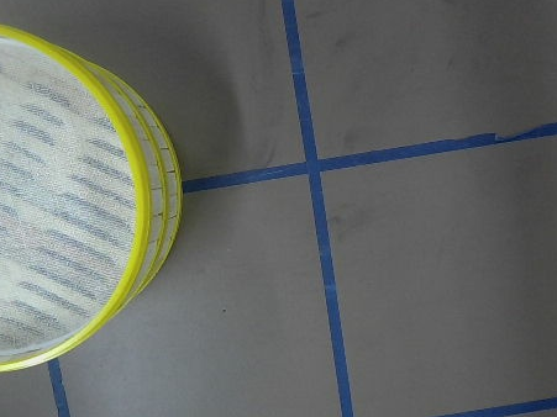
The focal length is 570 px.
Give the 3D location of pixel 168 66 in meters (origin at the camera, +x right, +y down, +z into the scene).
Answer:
(-0.088, -0.114, 0.467)

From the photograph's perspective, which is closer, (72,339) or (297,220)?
(72,339)

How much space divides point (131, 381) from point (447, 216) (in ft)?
1.000

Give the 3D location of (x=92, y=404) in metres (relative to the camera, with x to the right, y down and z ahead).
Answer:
(-0.161, 0.169, 0.490)

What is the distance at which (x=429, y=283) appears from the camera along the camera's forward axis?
1.581 ft

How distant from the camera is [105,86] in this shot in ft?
1.192

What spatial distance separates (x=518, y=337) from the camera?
1.593ft

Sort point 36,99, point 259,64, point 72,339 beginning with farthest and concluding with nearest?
point 259,64, point 36,99, point 72,339

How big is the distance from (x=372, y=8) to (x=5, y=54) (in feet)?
0.896

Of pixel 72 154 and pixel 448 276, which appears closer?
pixel 72 154

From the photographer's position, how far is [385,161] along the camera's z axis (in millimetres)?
474

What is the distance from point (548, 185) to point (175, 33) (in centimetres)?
33.2

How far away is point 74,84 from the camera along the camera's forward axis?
38.4cm

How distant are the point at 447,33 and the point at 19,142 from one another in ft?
1.096

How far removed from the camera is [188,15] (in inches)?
18.28

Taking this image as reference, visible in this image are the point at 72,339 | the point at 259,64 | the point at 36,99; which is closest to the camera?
the point at 72,339

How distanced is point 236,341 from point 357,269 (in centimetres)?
12.0

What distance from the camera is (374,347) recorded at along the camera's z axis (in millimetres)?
486

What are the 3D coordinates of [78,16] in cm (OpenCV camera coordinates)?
(-15.8, -15.2, 46.4)

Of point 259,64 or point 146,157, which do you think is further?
point 259,64

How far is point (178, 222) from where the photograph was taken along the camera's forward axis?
461 millimetres

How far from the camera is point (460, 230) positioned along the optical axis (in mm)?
478

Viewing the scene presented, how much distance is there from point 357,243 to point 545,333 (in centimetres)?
18.4
